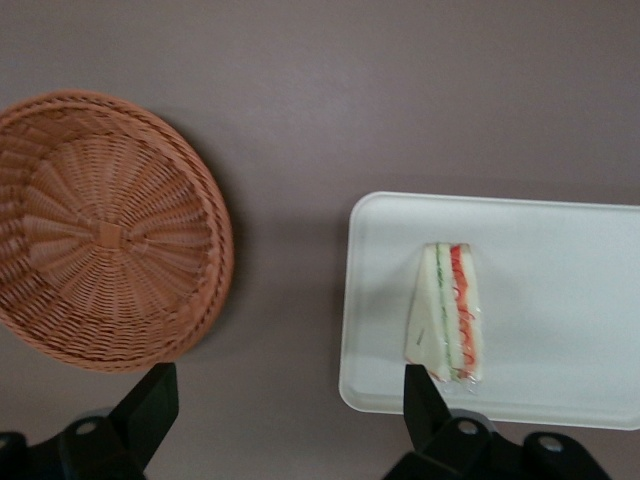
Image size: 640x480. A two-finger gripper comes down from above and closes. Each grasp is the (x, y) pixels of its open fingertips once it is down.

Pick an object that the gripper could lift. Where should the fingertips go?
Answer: [[430, 373], [491, 321]]

